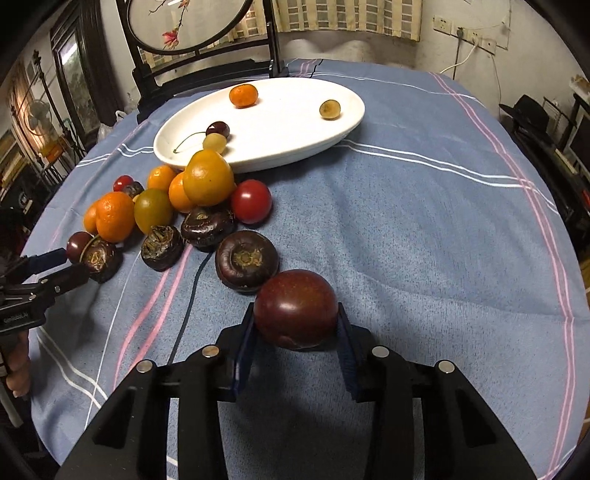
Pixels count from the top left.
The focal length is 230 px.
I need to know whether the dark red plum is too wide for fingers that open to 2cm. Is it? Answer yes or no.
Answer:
yes
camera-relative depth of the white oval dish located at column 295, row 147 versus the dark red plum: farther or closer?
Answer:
farther
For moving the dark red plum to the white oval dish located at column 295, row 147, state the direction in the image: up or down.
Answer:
up
